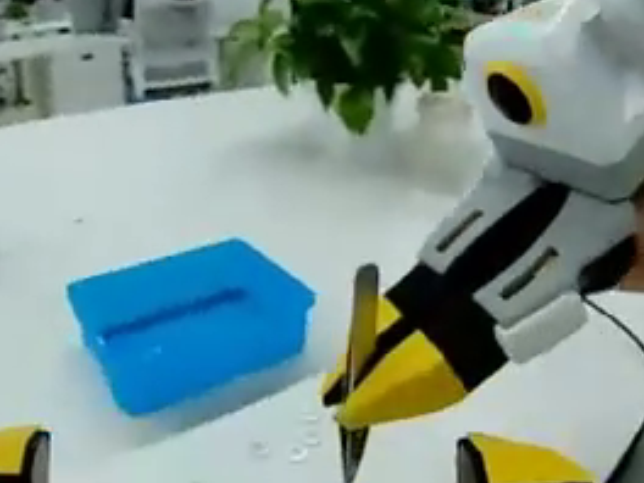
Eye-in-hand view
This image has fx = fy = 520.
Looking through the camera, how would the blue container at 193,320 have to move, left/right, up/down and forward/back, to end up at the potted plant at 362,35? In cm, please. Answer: right by 19.9 cm, up by 32.7 cm and forward by 24.5 cm
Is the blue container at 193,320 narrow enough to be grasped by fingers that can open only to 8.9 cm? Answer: no
